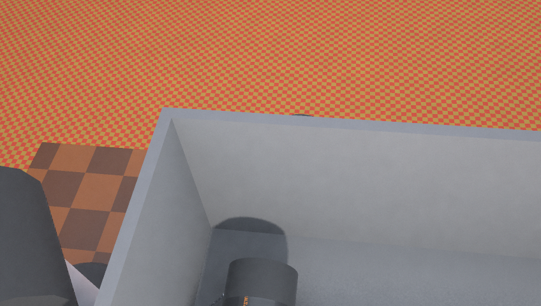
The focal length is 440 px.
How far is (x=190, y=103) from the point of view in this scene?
5.040 feet

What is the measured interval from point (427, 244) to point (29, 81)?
5.231 feet

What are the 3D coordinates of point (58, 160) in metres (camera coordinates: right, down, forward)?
(-0.303, 0.011, 0.634)

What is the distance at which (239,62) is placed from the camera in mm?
1642

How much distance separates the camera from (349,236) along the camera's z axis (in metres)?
0.529

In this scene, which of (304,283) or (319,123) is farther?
(304,283)

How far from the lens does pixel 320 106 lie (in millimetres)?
1499

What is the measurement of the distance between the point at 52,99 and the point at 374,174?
1.472 metres

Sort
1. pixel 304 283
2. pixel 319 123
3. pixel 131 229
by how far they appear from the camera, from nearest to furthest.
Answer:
pixel 131 229
pixel 319 123
pixel 304 283

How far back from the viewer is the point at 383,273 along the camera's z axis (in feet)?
1.687

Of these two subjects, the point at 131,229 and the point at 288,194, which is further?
the point at 288,194

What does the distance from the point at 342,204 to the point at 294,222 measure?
7.2 centimetres

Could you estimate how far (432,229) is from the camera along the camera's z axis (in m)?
0.488

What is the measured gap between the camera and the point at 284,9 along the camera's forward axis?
181.0 centimetres

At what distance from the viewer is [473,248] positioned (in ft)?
1.691

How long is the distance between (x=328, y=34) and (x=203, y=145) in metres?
1.403

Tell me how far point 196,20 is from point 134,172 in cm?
131.4

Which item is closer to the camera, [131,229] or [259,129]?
[131,229]

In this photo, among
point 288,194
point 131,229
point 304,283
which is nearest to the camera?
point 131,229

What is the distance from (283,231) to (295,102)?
1.012 m

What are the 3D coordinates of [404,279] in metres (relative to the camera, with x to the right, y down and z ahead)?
(0.154, 0.145, 0.509)

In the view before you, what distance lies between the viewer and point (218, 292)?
51.0 centimetres

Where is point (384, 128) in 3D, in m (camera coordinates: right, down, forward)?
(0.093, -0.020, 0.363)
